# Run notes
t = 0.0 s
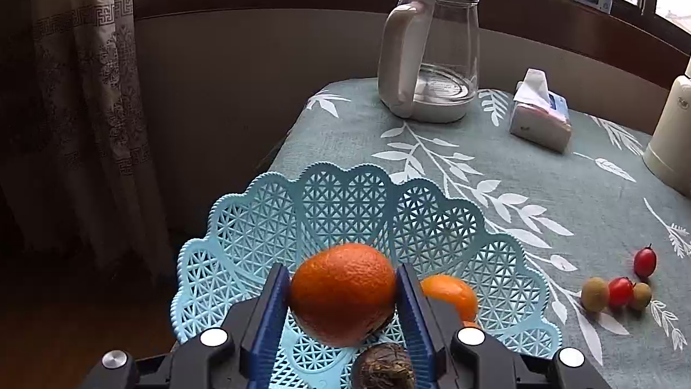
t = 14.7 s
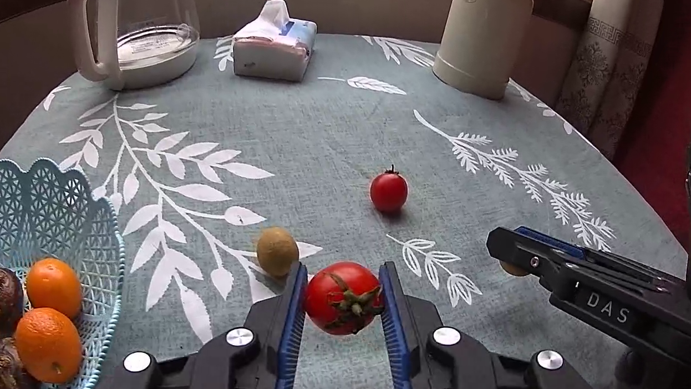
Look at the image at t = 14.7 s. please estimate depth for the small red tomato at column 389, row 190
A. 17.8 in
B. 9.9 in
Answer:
B
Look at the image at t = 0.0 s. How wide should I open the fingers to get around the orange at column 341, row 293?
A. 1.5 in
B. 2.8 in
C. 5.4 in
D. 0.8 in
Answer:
A
